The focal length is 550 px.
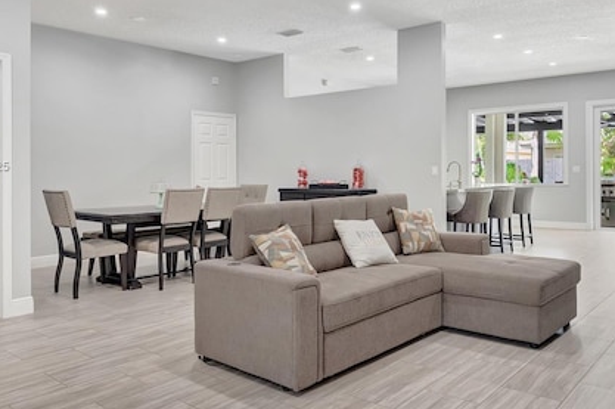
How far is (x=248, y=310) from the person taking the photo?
3.02 meters

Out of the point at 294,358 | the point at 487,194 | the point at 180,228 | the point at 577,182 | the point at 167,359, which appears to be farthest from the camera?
the point at 577,182

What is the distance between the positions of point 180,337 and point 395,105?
442 cm

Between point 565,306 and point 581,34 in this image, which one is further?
point 581,34

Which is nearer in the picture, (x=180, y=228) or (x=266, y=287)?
(x=266, y=287)

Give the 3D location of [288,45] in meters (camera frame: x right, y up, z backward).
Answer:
(-0.28, 2.29, -7.70)

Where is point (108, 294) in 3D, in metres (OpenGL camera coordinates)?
(-1.87, -0.84, -5.14)

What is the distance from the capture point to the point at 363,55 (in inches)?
341

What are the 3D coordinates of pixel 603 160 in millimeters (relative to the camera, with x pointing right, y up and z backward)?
(5411, 823, -10112)

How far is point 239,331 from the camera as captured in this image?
10.1ft

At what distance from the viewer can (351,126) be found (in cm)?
764

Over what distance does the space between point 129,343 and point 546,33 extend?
6.41 m

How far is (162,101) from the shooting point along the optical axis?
7.94 meters

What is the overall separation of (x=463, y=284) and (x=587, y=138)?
25.5 ft

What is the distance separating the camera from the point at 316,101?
26.4 feet

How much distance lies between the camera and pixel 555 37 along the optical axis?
7.42m

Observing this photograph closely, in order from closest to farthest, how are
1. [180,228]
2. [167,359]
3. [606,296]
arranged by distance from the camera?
[167,359] → [606,296] → [180,228]

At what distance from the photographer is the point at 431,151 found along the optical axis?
22.3ft

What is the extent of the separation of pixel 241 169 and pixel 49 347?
5.68 m

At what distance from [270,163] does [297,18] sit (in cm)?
285

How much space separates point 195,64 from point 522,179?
698 centimetres

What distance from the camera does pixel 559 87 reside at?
34.4ft

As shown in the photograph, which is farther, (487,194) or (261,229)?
(487,194)
